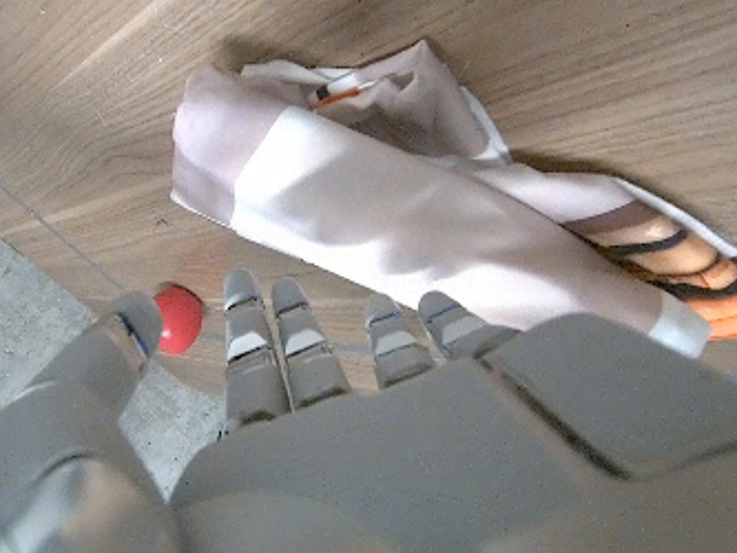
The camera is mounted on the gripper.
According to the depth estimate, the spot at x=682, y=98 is 24 cm from the camera.
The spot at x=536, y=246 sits 27 cm from the camera.
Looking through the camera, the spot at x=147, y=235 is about 53 cm away.
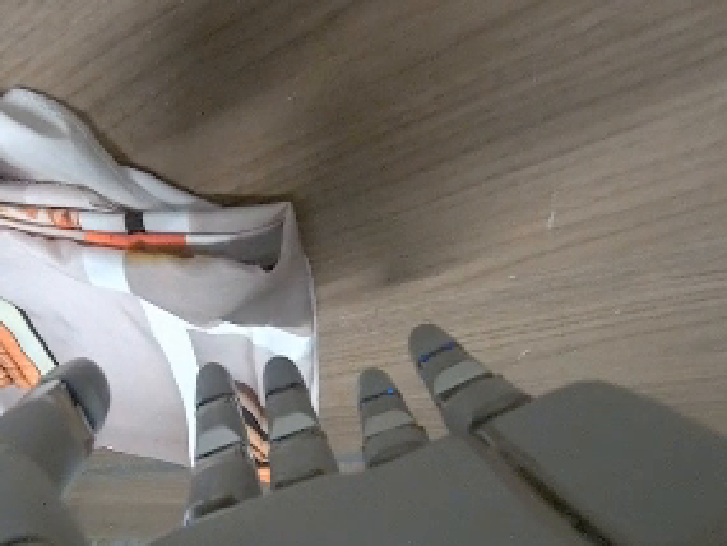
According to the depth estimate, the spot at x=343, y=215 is 23 cm from the camera.
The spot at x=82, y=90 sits 18 cm from the camera.
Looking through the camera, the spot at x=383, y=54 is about 17 cm away.
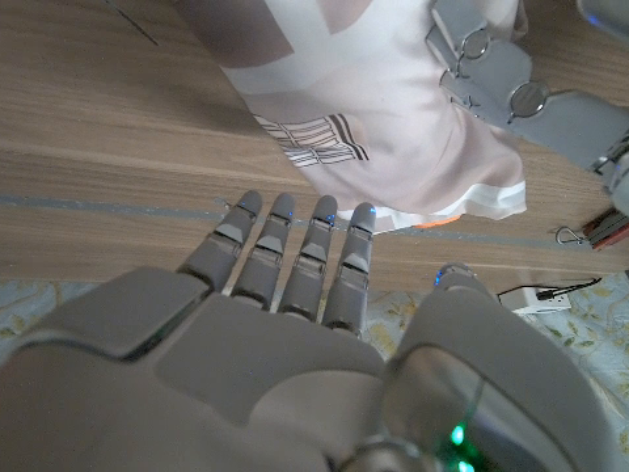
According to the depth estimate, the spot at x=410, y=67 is 15 cm from the camera.
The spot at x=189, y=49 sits 18 cm from the camera.
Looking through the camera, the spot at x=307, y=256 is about 12 cm away.
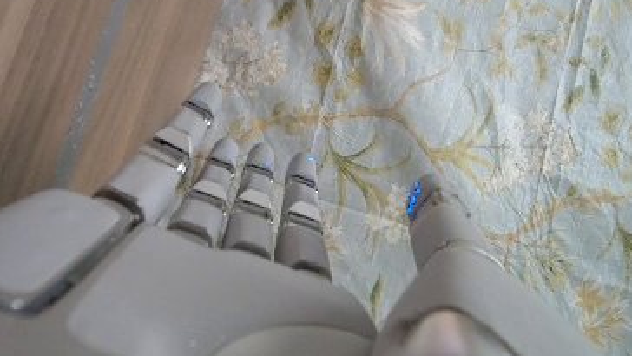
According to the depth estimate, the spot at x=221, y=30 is 49 cm from the camera.
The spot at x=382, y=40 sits 52 cm from the camera.
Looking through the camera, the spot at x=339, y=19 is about 51 cm away.
